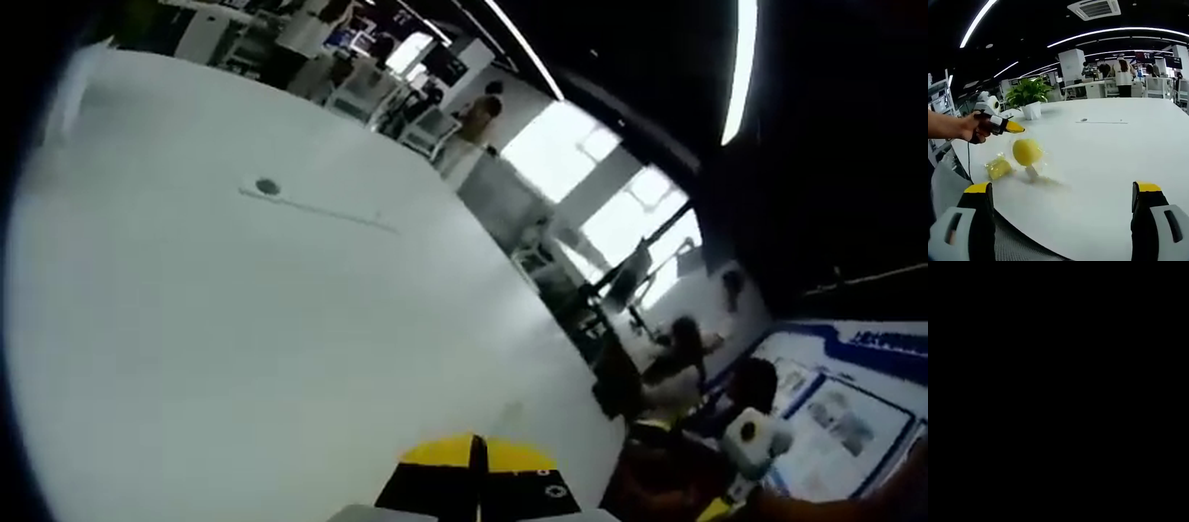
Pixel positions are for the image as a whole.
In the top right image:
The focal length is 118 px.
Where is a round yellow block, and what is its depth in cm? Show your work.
Position in the image: (1026, 152)
Edge pixels: (1018, 139), (1033, 163)
Size in the image = √((1033 − 1018)² + (163 − 139)²) = 28 px
True size ≈ 7.3 cm
Depth = focal length × true size / size in the image = 118 × 7.3 / 28 = 30.8 cm
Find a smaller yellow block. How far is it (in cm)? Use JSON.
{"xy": [998, 167], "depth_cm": 35.6}
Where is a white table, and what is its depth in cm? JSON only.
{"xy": [1118, 162], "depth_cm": 31.1}
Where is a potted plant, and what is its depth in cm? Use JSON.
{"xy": [1026, 96], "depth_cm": 79.2}
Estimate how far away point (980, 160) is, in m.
0.492
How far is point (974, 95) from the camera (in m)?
4.701
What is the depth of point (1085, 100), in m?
1.156
